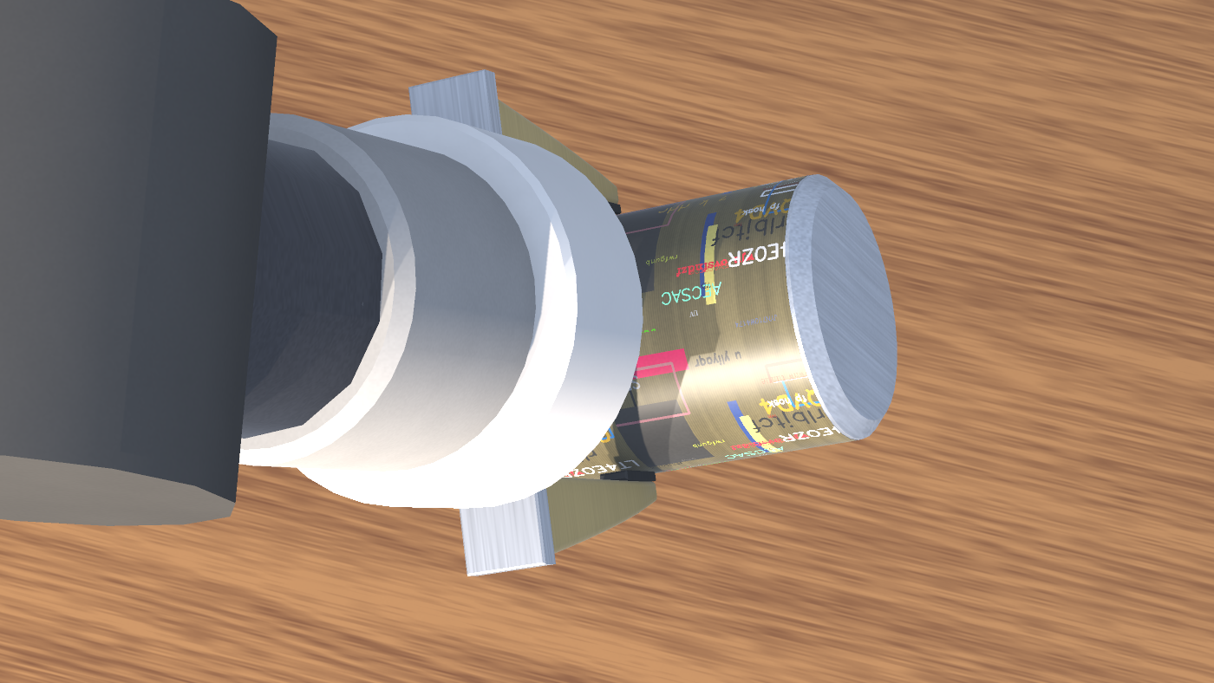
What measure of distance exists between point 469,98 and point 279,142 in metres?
0.112

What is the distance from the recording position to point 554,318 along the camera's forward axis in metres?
0.585

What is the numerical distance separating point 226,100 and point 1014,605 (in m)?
0.452

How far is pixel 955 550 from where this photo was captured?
868 millimetres

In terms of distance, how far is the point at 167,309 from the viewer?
0.457 metres

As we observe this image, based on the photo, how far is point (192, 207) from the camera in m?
0.463

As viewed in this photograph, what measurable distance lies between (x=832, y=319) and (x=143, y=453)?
0.836 ft

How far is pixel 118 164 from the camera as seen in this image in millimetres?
454

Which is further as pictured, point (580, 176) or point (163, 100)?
point (580, 176)

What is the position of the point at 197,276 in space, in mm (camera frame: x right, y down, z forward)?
(-67, -11, 462)

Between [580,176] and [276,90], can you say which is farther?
[276,90]

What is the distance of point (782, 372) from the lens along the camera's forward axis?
0.664 metres

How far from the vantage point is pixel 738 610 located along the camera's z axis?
866 millimetres

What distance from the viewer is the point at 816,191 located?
2.227ft

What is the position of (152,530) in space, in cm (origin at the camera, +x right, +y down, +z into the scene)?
(-14.2, 5.9, 87.7)

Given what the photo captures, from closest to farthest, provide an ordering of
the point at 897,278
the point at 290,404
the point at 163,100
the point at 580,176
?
the point at 163,100 < the point at 290,404 < the point at 580,176 < the point at 897,278

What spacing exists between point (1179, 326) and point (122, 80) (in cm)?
49.7

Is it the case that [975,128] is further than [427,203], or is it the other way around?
[975,128]

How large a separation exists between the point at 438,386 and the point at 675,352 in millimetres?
127

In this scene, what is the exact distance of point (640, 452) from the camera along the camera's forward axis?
2.269 ft

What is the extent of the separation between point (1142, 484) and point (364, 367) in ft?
1.304

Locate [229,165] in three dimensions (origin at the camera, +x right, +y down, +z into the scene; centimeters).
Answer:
(-6.3, -3.0, 47.1)

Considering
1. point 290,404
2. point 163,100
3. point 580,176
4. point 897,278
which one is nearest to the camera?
point 163,100
